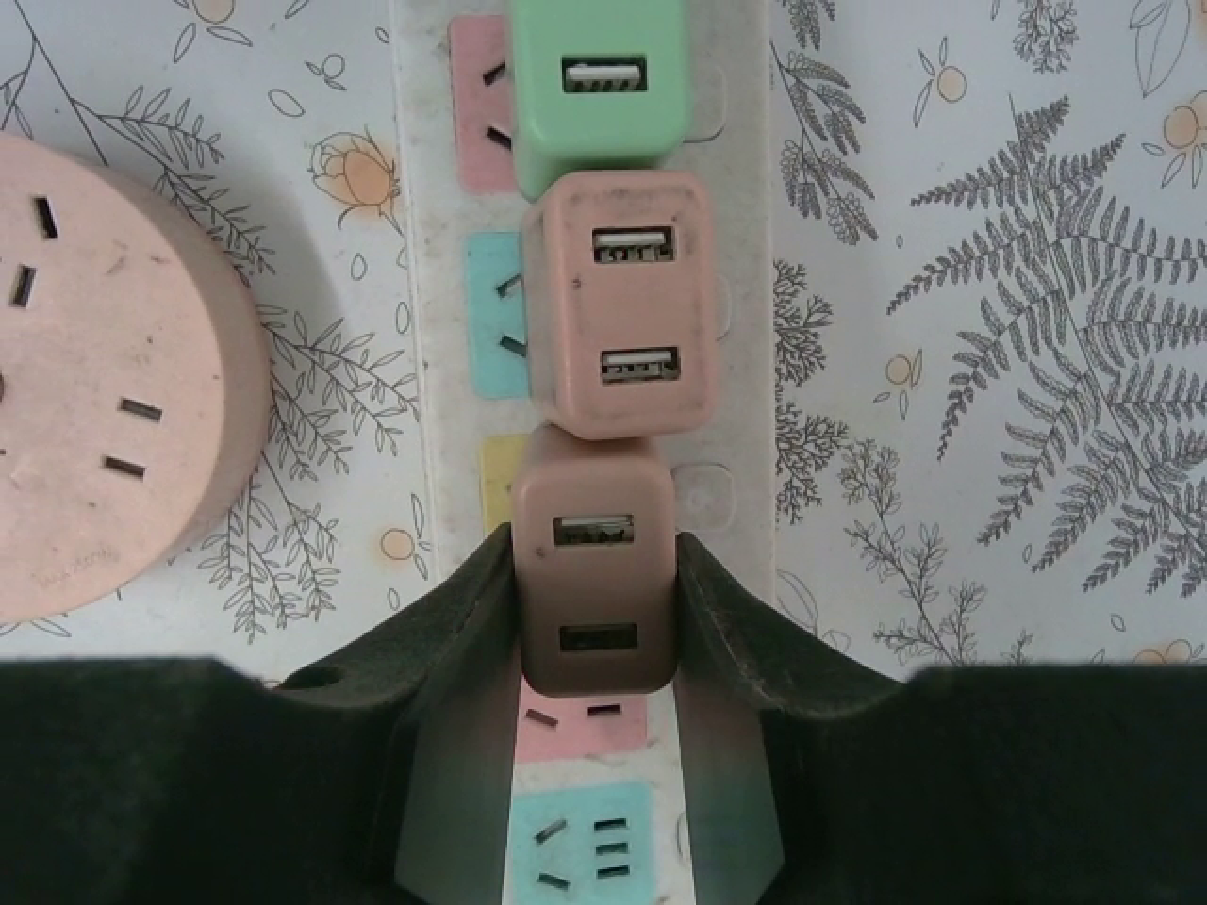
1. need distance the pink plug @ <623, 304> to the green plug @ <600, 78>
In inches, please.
roughly 1.3 inches
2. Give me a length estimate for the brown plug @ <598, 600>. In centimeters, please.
4.1 centimeters.
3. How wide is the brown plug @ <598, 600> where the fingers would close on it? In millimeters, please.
Just about 25 millimeters.
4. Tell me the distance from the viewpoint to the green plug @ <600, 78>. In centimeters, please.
About 10.8 centimeters from the camera.
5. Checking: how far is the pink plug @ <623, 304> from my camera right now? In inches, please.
It's roughly 4.3 inches from the lens.
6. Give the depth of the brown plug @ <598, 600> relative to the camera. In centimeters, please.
Roughly 11.8 centimeters.
